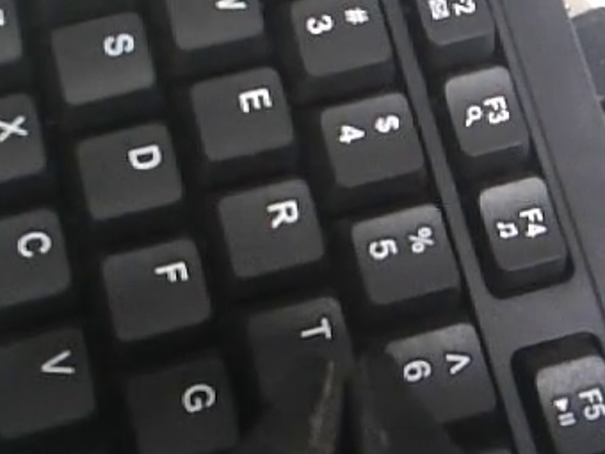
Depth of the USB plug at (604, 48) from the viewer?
157 millimeters
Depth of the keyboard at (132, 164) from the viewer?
136 millimeters
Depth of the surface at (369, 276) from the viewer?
132 millimeters
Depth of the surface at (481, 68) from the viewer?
140 millimeters
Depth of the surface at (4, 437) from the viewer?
128 millimeters
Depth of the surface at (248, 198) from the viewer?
135 millimeters
